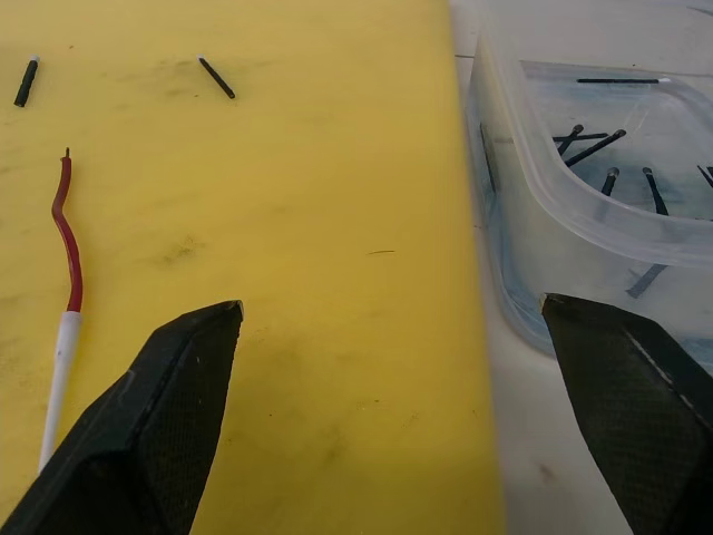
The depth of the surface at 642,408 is 6.9 cm.
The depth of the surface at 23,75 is 20.6 cm.
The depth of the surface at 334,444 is 10.3 cm.
